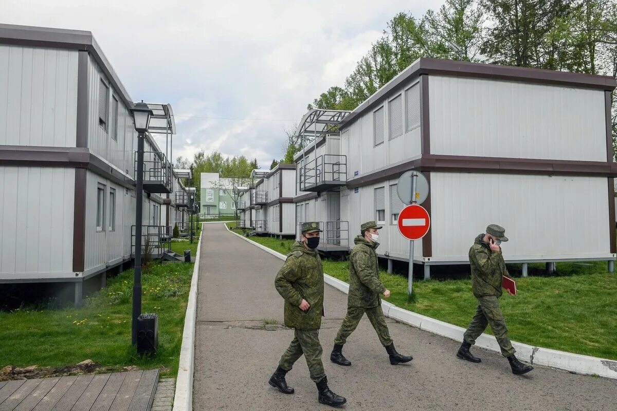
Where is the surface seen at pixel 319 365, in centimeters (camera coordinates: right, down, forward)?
(10, 155, 457)

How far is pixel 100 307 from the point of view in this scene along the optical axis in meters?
9.27

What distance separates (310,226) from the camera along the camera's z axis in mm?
4918

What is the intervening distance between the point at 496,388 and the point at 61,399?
443 centimetres

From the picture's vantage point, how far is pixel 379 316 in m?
5.85

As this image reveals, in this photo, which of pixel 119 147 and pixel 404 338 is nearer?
pixel 404 338

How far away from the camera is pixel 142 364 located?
221 inches

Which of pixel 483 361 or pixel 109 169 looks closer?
pixel 483 361

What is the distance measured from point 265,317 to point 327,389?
13.6ft

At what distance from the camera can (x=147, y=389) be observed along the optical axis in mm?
4742

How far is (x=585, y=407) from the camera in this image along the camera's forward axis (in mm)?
4602

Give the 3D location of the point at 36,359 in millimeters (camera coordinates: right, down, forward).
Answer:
(-3381, 1912, 5852)

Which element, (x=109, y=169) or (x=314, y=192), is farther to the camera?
(x=314, y=192)

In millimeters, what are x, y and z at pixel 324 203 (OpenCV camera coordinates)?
(743, -106, 21609)

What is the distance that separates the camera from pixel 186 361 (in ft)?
18.0

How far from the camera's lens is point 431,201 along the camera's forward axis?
1227 cm

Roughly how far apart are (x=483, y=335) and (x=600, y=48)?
21456 mm

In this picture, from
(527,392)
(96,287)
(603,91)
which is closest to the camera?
(527,392)

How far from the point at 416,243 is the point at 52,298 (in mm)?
8665

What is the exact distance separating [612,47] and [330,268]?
17090 mm

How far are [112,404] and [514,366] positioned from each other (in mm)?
4346

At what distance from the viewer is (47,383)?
195 inches

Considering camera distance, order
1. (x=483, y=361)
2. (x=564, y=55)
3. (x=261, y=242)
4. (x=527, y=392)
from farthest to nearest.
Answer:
(x=261, y=242)
(x=564, y=55)
(x=483, y=361)
(x=527, y=392)
